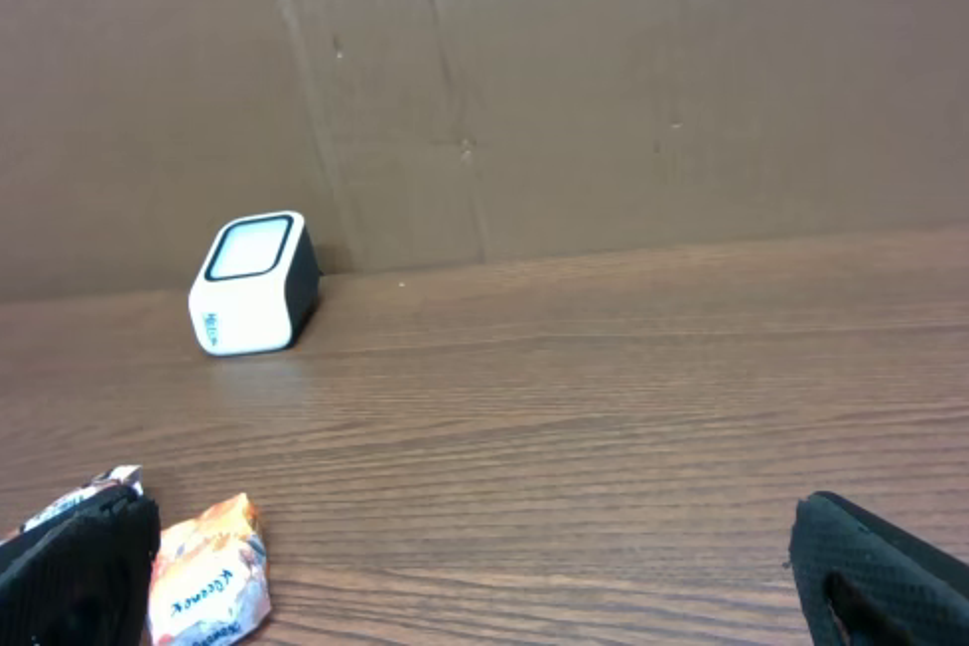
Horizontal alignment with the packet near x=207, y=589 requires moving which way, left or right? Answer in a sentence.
To center on the packet near x=207, y=589, the arm must translate left.
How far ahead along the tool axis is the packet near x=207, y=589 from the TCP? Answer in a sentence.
The forward offset of the packet near x=207, y=589 from the gripper's fingertips along the gripper's pointing direction is 13.8 centimeters.
